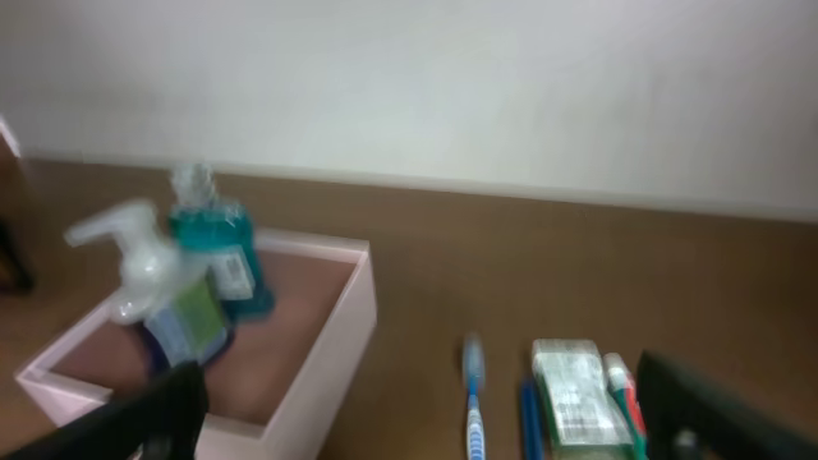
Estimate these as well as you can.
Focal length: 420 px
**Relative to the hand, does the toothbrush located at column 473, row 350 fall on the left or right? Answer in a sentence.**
The toothbrush located at column 473, row 350 is positioned to the gripper's right.

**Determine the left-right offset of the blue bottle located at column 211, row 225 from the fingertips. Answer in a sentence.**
Lining my fingers up with the blue bottle located at column 211, row 225 takes a sideways move of 17.3 cm to the left.

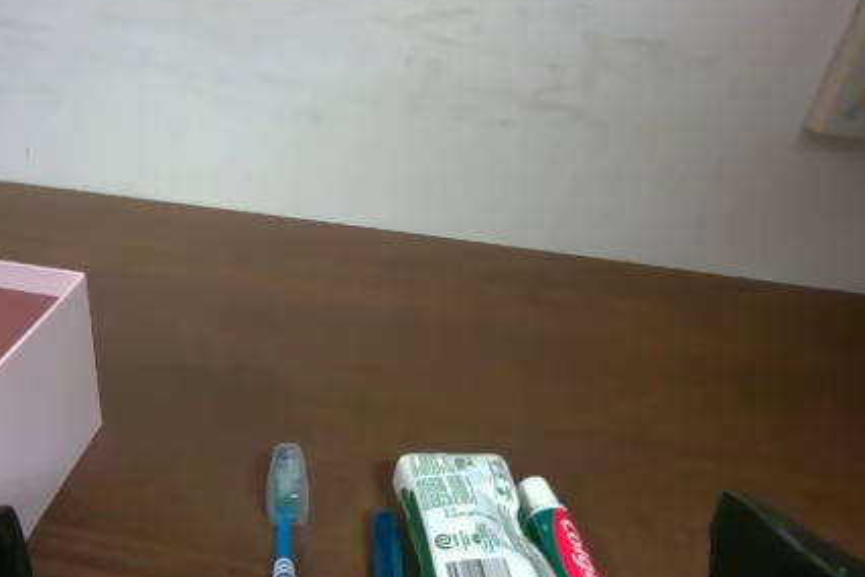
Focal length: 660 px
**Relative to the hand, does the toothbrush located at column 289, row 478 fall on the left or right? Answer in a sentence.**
The toothbrush located at column 289, row 478 is positioned to the gripper's left.

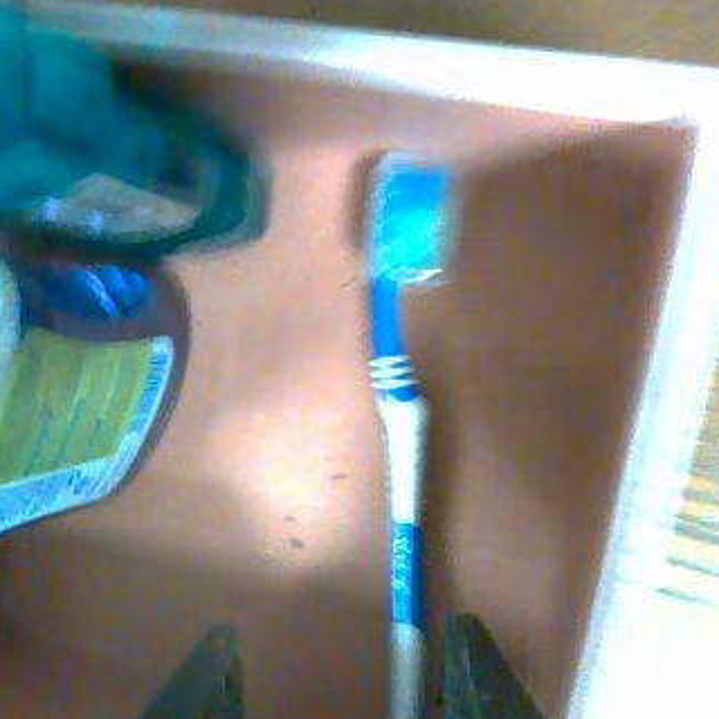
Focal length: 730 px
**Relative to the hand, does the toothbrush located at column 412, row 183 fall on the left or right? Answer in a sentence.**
The toothbrush located at column 412, row 183 is positioned to the gripper's right.

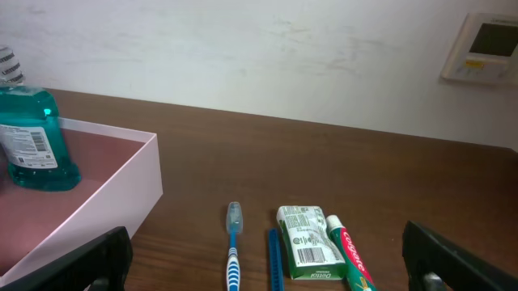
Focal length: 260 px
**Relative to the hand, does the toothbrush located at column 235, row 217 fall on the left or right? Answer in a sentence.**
The toothbrush located at column 235, row 217 is positioned to the gripper's left.

